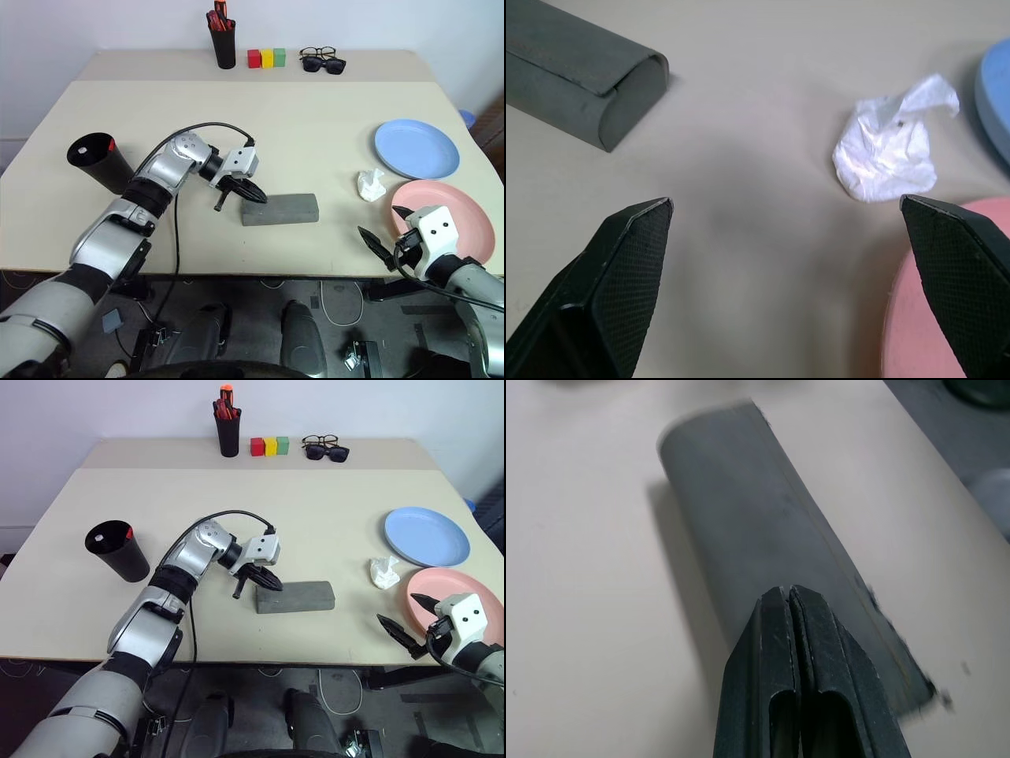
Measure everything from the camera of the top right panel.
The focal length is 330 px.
Looking at this photo, would you say the spot at pixel x=737, y=191 is nearer to the camera than the spot at pixel x=928, y=246?
a. No
b. Yes
a
What distance is the spot at pixel x=727, y=191 from the camera at?
a. 17 centimetres
b. 31 centimetres
c. 9 centimetres
d. 58 centimetres
a
Could you tell me how far apart the spot at pixel x=821, y=161 and the spot at pixel x=763, y=198 really are?
a. 1 centimetre
b. 2 centimetres
c. 4 centimetres
c
So how far is the spot at pixel x=737, y=191 from the spot at pixel x=934, y=289?
a. 10 centimetres
b. 4 centimetres
c. 2 centimetres
d. 6 centimetres
a
how far apart the spot at pixel x=727, y=191 and the spot at pixel x=998, y=265
a. 12 centimetres
b. 20 centimetres
c. 4 centimetres
d. 7 centimetres
a
Less than 6 centimetres between the lens and the spot at pixel x=934, y=289?
a. Yes
b. No
b
depth of the spot at pixel x=763, y=198
a. 17 centimetres
b. 9 centimetres
c. 33 centimetres
a
